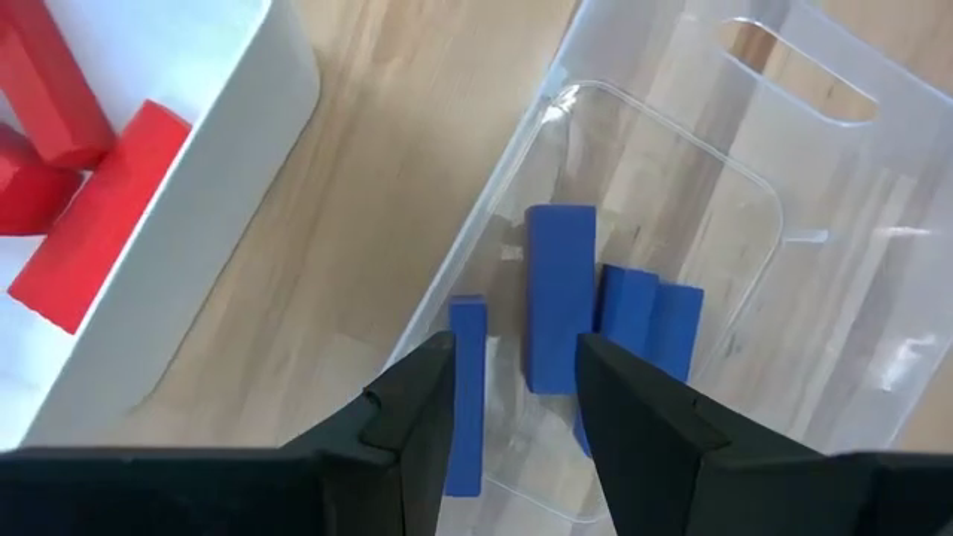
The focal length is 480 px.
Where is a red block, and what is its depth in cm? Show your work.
Position in the image: (57, 283)
Opposite edges: (40, 313), (163, 107)
Apparent size = √((163 − 40)² + (313 − 107)²) = 240 px
Physical size ≈ 9.1 cm
Depth = focal length × physical size / apparent size = 480 × 9.1 / 240 = 18.2 cm
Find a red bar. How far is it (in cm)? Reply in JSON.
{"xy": [37, 186], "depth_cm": 17.6}
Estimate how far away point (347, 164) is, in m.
0.202
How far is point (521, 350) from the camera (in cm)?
21.2
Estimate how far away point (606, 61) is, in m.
0.206
